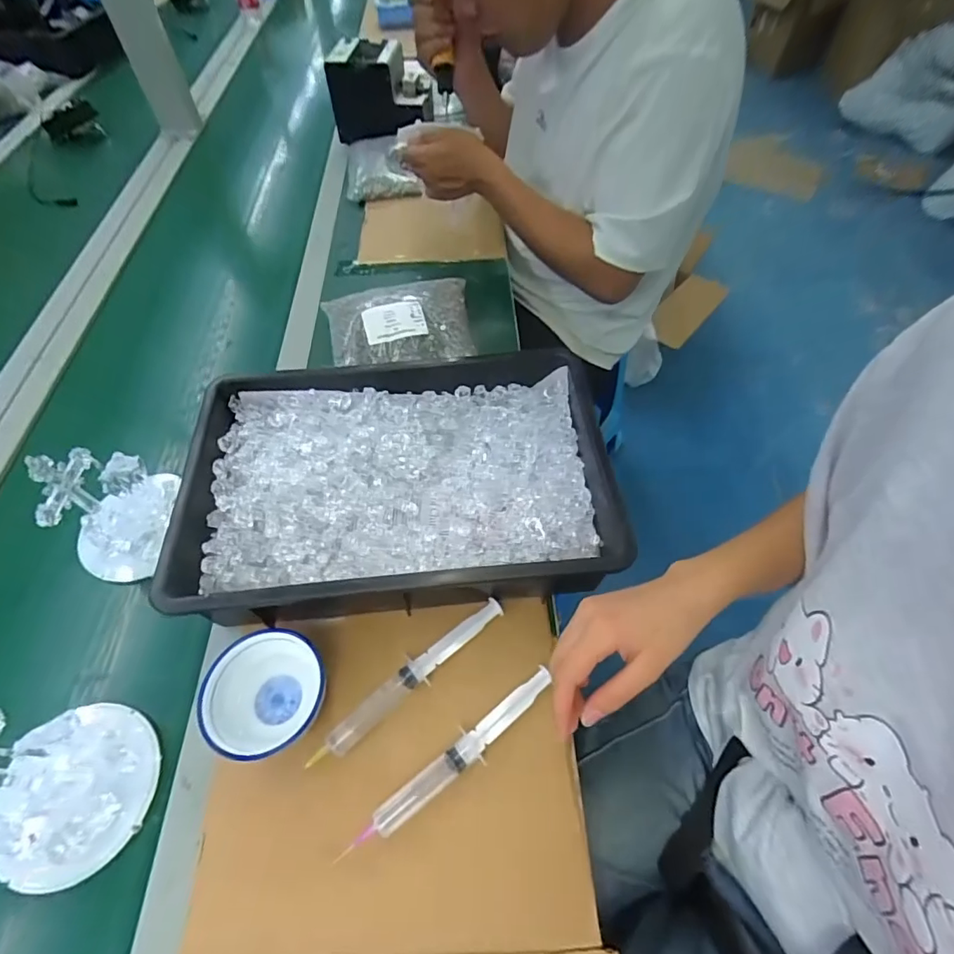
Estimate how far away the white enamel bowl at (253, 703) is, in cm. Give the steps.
Opposite edges: (260, 629), (259, 760)
Actual size ≈ 11.2 cm
Size in pixels = √((260 − 259)² + (760 − 629)²) = 131 px
Focal length ≈ 500 px
Distance from the camera = focal length × actual size / size in pixels = 500 × 11.2 / 131 = 42.7 cm
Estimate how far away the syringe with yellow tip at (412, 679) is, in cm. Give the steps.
Opposite edges: (309, 767), (497, 600)
Actual size ≈ 22.6 cm
Size in pixels = √((497 − 309)² + (767 − 600)²) = 251 px
Distance from the camera = focal length × actual size / size in pixels = 500 × 22.6 / 251 = 45.0 cm
